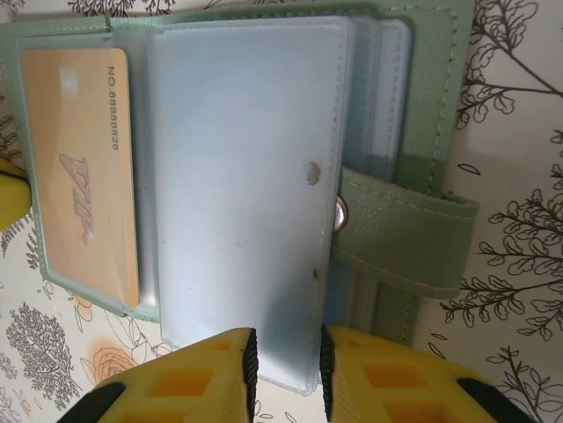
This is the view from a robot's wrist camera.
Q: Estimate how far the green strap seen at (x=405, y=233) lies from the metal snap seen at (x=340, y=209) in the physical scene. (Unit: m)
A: They're about 0.015 m apart.
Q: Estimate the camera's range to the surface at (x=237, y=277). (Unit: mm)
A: It's 95 mm away.
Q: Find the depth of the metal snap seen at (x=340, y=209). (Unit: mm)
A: Approximately 81 mm.
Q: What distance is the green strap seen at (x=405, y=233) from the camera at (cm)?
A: I'd estimate 7.5 cm.
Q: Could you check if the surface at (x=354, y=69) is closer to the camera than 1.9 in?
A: no
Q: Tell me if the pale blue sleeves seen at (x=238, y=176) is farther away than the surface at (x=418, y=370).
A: yes
